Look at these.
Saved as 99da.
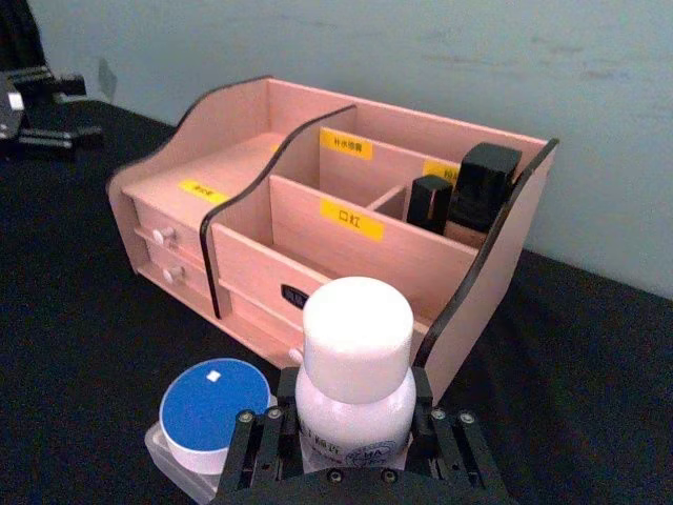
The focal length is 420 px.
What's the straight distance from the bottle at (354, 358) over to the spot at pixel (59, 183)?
Approximately 538 mm.
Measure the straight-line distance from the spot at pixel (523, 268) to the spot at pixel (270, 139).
About 278 mm, straight-line.
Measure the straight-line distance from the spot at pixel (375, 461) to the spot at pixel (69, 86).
Straight line: 418 mm.
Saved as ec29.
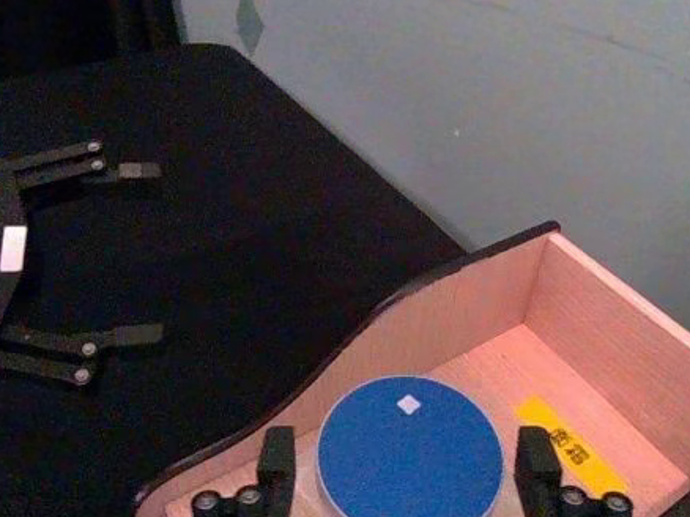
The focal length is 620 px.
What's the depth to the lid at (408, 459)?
I'd say 154 mm.
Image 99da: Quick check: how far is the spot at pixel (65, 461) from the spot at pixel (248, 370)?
Just about 122 mm.
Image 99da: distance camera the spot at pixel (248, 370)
It's 220 mm away.
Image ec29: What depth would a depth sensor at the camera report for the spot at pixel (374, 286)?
The camera is 431 mm from the spot at pixel (374, 286).
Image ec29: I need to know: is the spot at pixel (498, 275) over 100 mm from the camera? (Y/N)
Y
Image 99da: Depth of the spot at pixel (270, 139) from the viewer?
Around 423 mm.
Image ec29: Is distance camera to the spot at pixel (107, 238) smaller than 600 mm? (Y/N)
Y
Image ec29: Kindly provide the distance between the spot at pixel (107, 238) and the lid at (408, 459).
Estimated: 366 mm.
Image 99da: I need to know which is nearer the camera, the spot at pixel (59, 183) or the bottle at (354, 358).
Going with the bottle at (354, 358).
